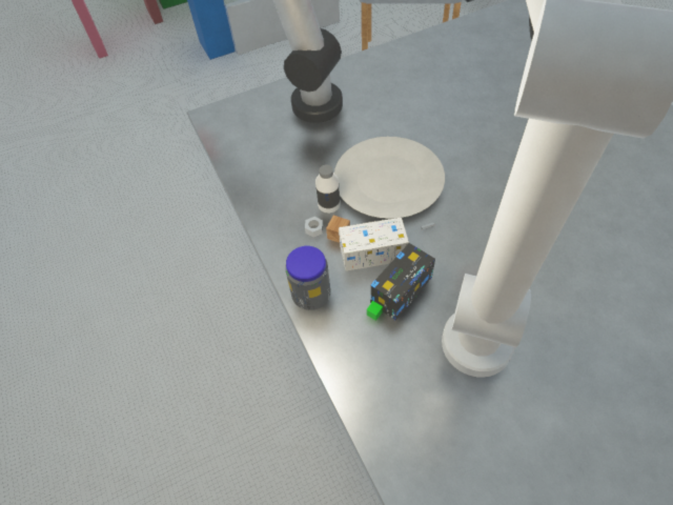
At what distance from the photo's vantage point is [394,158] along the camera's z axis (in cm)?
131.4

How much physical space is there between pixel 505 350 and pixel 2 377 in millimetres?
1656

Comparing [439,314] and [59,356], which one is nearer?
[439,314]

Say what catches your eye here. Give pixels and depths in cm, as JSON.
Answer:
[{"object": "nut", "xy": [311, 223], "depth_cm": 120.4}, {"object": "block", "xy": [334, 227], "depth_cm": 115.5}, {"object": "plate", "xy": [389, 177], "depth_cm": 127.9}, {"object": "jar", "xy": [308, 278], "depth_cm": 98.8}]

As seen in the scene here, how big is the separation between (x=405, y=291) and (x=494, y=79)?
2.572 feet

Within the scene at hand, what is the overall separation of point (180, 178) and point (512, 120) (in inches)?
56.25

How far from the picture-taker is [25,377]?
1772 mm

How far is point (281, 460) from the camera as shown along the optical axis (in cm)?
158.0

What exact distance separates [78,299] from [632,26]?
195.8 centimetres

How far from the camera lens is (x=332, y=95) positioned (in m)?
1.415

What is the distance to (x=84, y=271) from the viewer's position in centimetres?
200.5

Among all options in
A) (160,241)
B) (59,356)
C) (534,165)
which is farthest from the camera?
(160,241)

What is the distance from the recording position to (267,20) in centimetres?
266.3

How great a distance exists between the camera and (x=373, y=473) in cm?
90.1

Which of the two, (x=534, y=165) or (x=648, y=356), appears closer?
(x=534, y=165)

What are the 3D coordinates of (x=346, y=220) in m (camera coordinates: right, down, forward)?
(0.022, -0.071, 1.165)

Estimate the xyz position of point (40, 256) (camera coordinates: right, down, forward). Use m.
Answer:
(-1.150, 0.014, 2.058)

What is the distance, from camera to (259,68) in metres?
2.663
